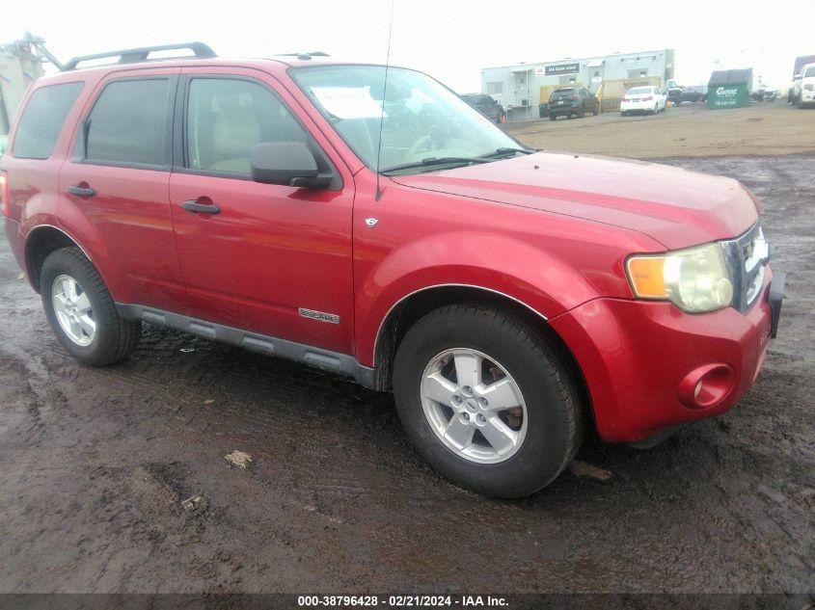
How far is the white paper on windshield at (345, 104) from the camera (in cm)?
338.3
